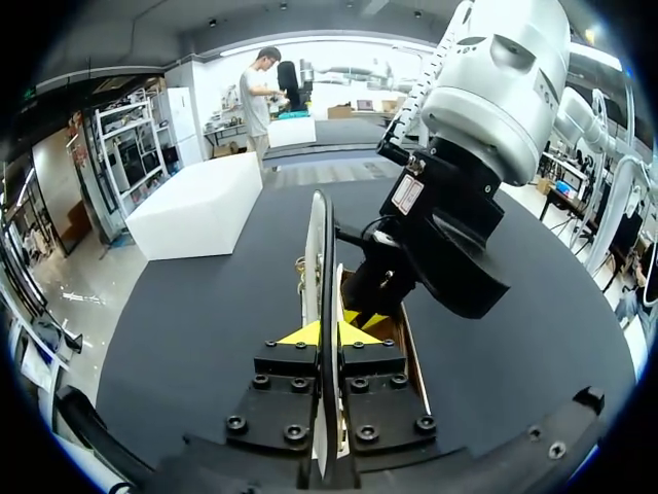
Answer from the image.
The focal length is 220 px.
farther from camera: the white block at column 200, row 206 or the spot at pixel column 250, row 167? the spot at pixel column 250, row 167
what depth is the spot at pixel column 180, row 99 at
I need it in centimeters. approx. 302.5 cm
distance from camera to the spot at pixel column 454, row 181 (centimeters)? approx. 11.6 cm
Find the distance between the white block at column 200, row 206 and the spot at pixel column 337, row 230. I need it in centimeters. approx. 38.0 cm
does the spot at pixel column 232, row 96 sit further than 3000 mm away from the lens yes
